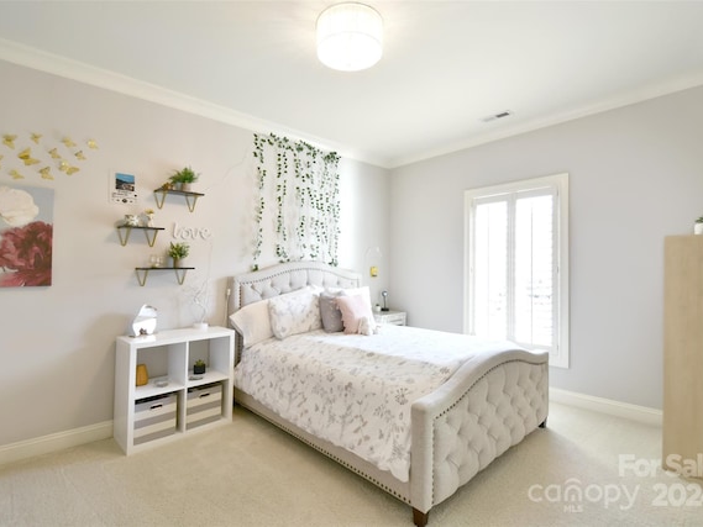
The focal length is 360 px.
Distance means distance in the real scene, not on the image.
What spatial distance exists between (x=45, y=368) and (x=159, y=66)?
2298 mm

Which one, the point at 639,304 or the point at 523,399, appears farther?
the point at 639,304

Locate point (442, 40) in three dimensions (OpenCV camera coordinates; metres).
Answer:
(0.58, -1.43, 2.33)

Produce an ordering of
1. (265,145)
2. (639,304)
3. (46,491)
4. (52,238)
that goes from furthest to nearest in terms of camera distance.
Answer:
(265,145), (639,304), (52,238), (46,491)

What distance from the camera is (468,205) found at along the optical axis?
13.6ft

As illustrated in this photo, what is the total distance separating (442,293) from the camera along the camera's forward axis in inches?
173

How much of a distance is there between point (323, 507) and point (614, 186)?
3.37 m

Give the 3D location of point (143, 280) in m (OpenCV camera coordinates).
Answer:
(-1.67, 0.14, 2.94)

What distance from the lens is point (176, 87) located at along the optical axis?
297 cm

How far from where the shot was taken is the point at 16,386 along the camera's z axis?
95.9 inches

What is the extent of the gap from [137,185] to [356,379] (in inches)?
90.7

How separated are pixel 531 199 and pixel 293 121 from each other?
252 centimetres

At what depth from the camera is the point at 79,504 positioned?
1975 millimetres

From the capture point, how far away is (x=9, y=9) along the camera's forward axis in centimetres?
209

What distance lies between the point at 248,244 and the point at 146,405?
160cm

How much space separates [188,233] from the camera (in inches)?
125

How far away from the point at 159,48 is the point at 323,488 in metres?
3.01

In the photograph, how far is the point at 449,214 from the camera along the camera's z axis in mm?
4370

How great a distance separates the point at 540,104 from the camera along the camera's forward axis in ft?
10.7

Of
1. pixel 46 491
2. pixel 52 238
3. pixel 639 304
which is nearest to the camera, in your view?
pixel 46 491

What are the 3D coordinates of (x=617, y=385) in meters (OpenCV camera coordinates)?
(2.28, 1.05, 3.14)

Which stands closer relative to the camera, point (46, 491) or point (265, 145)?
point (46, 491)

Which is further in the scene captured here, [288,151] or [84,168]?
[288,151]
